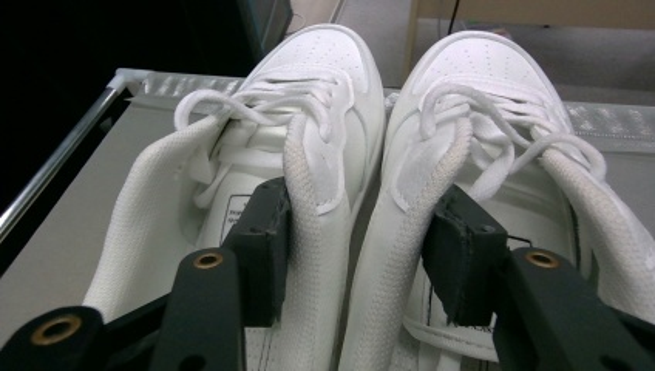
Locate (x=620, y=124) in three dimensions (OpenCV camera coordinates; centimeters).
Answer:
(20.7, -4.3, 23.4)

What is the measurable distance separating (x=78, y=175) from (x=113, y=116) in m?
0.064

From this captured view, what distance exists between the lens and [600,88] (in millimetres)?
1433

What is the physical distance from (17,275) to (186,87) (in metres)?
0.179

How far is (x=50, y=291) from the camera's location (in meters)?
0.200

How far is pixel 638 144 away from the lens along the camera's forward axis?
230 millimetres

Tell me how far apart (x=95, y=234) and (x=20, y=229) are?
0.054 meters

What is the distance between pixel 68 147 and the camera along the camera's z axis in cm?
24.9

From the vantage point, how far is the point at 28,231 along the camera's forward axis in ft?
0.745

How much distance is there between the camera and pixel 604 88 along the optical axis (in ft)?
4.693

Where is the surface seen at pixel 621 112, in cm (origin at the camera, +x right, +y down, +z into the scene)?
(20.9, -5.2, 23.6)

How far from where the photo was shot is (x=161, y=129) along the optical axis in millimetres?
269

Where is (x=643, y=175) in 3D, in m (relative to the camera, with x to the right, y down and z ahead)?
(0.213, -0.006, 0.225)

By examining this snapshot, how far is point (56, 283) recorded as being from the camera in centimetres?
20.2

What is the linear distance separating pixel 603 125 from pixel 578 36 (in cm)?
187.8

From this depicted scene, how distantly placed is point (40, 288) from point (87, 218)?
4.8cm

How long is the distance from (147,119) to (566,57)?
188.7 centimetres

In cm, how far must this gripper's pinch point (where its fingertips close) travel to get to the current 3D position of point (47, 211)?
23.9

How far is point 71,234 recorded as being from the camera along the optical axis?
0.719 ft
